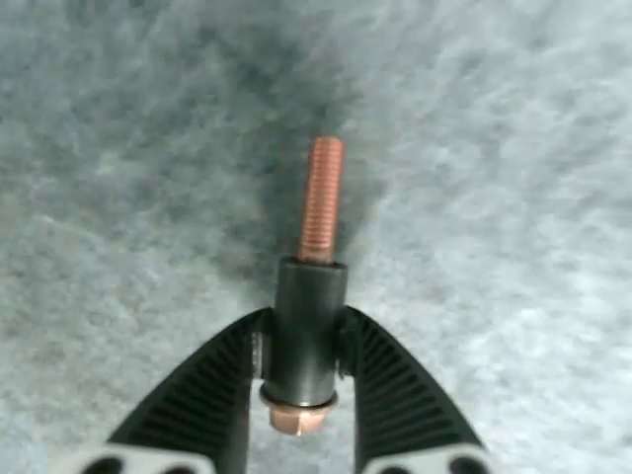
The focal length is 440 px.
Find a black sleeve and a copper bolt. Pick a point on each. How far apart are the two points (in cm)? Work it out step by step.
Black sleeve: at (308, 297), depth: about 11.5 cm
Copper bolt: at (323, 197), depth: about 12.0 cm
Gap across the image: about 2.7 cm
Depth gap = 12.0 - 11.5 = 0.5 cm
Distance = sqrt(gap across the image^2 + depth gap^2) = sqrt(2.7^2 + 0.5^2) = 2.7 cm
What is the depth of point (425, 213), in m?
0.143
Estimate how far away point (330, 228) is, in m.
0.122
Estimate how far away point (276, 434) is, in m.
0.170
